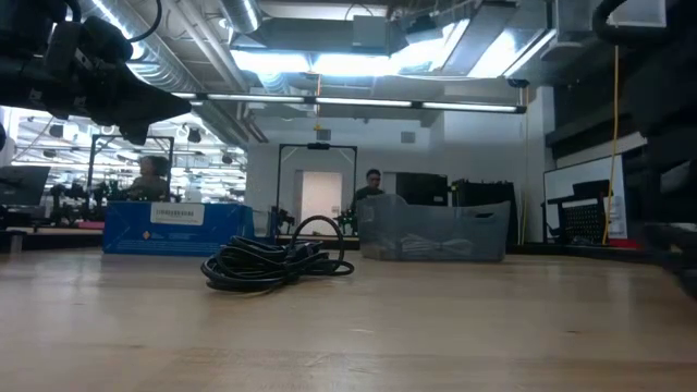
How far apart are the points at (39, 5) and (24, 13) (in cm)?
1.8
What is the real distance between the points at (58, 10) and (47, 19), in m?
0.02
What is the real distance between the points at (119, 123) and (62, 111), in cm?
5.4
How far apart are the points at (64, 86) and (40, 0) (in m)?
0.15
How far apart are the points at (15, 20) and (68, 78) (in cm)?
14.2
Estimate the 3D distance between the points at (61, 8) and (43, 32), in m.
0.04
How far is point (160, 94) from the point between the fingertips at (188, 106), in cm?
3.1
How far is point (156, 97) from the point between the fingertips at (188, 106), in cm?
3.4
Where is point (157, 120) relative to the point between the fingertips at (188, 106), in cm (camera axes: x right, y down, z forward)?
-3.8, 1.6, 0.1
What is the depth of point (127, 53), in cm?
43.8
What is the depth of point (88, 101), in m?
0.38
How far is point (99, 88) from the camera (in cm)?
37.1
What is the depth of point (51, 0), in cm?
39.6
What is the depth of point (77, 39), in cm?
31.9
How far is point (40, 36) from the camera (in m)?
0.39
